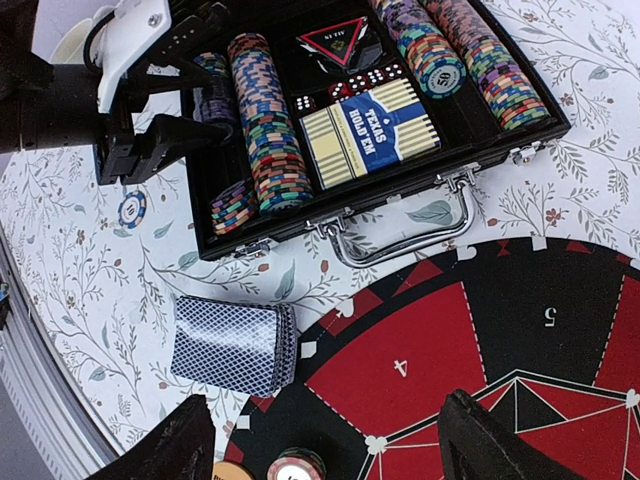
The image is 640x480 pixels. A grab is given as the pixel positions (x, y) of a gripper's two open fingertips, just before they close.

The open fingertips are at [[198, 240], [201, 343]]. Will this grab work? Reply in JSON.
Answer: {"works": false, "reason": "finger_hits_object"}

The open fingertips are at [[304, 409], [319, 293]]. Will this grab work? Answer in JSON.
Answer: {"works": false, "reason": "misses"}

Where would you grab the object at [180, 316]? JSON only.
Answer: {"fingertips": [[236, 394], [243, 288]]}

